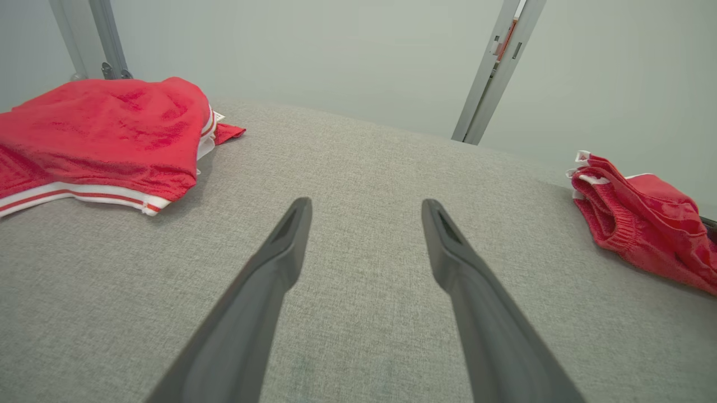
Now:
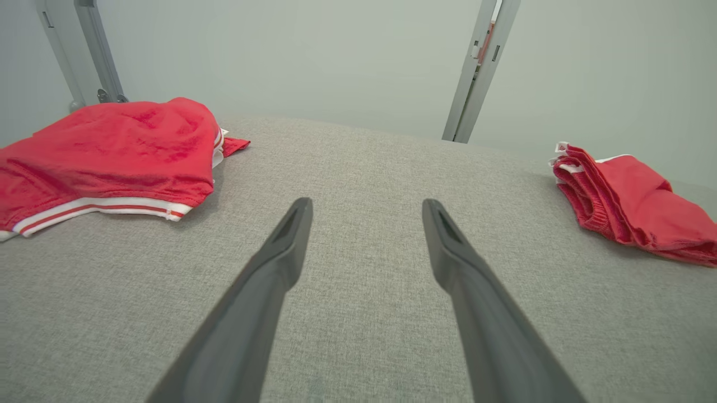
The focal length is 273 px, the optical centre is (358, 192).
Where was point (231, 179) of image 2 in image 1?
[220, 171]
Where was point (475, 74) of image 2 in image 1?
[492, 71]
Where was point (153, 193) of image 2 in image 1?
[130, 183]
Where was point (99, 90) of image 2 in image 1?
[104, 64]
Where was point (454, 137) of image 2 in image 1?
[464, 138]
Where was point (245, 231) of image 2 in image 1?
[227, 231]
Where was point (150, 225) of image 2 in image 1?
[126, 217]
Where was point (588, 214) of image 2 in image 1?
[607, 234]
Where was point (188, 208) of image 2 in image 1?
[166, 202]
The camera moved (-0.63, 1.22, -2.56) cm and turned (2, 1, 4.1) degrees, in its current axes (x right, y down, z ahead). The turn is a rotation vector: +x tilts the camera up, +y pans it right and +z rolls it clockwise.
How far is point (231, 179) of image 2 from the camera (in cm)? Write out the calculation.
Same point in image 1: (220, 171)
Lens distortion: small
Without the rotation = (220, 171) rotated by (-2, -1, -4.1) degrees = (213, 191)
Disparity in x = 213 − 231 = -18 px
Pixels from centre = 213 − 358 = -145 px
Depth = (focal length × move right − pixels from centre × move ahead) / disparity = (273 × (-0.63) − (-145) × (-2.56)) / (-18) = (-171.99 − 371.2) / (-18) = -543.19 / (-18) = 30.2 cm
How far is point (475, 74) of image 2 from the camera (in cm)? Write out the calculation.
Same point in image 1: (492, 71)
Lens distortion: small
Without the rotation = (492, 71) rotated by (-2, -1, -4.1) degrees = (476, 74)
Disparity in x = 476 − 475 = 1 px, too small to triangulate
Depth by eye ≈ 67.3 cm
